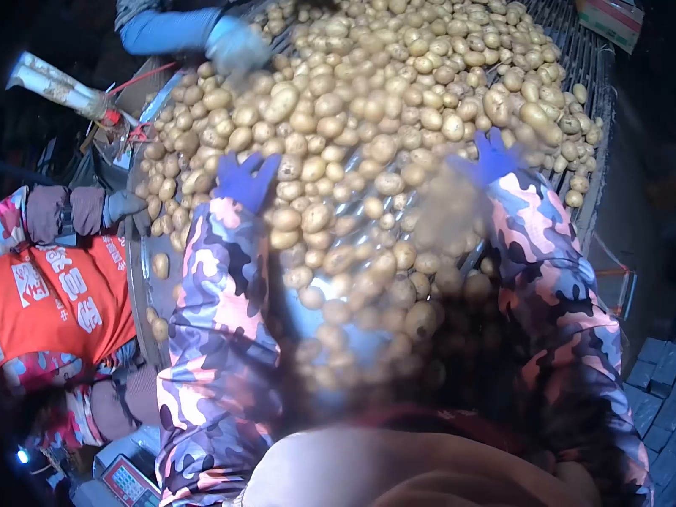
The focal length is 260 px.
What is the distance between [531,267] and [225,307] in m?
0.361

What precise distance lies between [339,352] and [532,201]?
0.392 metres

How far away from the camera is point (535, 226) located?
9.66 inches

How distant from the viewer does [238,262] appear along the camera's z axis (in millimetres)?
304

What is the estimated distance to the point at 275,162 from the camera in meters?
0.372

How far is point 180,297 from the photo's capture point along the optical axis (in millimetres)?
303

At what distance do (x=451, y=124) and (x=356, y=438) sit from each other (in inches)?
17.61

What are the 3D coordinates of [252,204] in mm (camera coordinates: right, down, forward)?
(-123, -70, 357)

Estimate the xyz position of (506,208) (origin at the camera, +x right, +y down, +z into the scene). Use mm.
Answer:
(215, -59, 281)

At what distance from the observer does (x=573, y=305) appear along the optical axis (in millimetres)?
193

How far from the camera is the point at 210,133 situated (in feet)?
1.358

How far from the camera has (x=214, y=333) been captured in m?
0.252

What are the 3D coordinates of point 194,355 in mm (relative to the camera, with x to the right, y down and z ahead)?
(-167, 113, 247)

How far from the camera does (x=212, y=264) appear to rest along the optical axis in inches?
11.16

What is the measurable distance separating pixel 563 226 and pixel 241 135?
508 mm

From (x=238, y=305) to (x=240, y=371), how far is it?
7.5 cm

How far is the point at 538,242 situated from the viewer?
23.9 cm

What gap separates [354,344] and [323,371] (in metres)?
0.077
